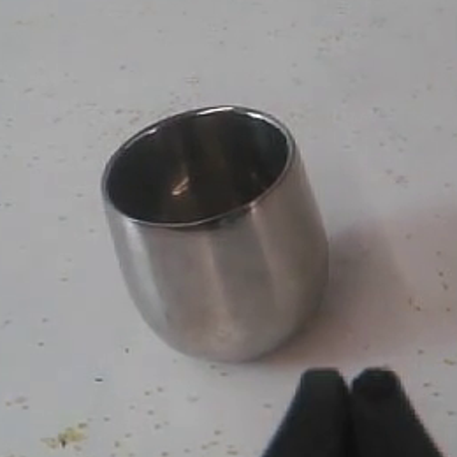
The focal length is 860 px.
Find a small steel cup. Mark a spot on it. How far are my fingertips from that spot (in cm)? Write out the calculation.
Where the fingertips would meet: at (348, 433), depth ≈ 12.0 cm
Small steel cup: at (217, 227), depth ≈ 26.9 cm
Ahead = object depth - fingertip depth = 26.9 - 12.0 = 14.9 cm
Right of the fingertips ≈ -3.9 cm
Down from the fingertips ≈ -2.4 cm
Distance = sqrt(ahead^2 + right^2 + down^2) = sqrt(14.9^2 + (-3.9)^2 + (-2.4)^2) = 15.6 cm
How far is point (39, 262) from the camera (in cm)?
37.9
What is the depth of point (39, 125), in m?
0.469
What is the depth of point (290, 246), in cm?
29.0
